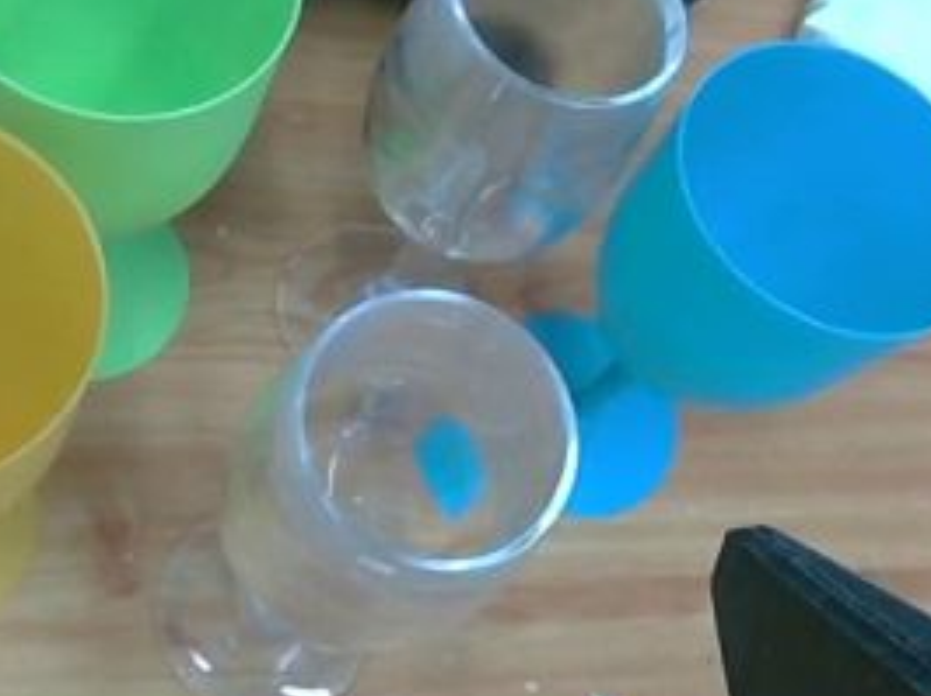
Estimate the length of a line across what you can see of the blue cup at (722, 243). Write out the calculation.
Real span ~ 7.4 cm
Endpoints: (662, 137), (807, 393)
Span in the image = sqrt((807 - 662)**2 + (393 - 137)**2) = 294 px
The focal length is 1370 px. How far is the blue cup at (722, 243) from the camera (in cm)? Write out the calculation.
Depth = focal length * real span / span in the image = 1370 * 7.4 / 294 = 34.5 cm
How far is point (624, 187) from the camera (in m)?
0.35
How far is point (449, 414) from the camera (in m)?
0.30
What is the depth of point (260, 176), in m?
0.48
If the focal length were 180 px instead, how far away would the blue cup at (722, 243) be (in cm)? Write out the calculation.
Depth = focal length * real span / span in the image = 180 * 7.4 / 294 = 4.5 cm
